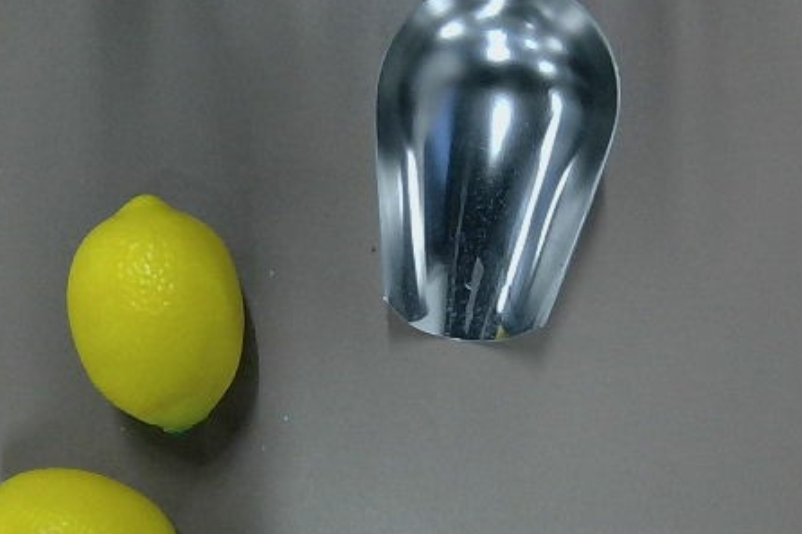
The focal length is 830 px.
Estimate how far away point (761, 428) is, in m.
0.38
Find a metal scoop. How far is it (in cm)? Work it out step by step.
Position in the image: (499, 74)
Edges: (376, 108), (617, 108)
Size in the image = 617 - 376 = 241 px
Real size ≈ 9.7 cm
Depth = focal length · real size / size in the image = 830 · 9.7 / 241 = 33.4 cm
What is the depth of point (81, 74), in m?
0.37
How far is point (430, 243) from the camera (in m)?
0.35
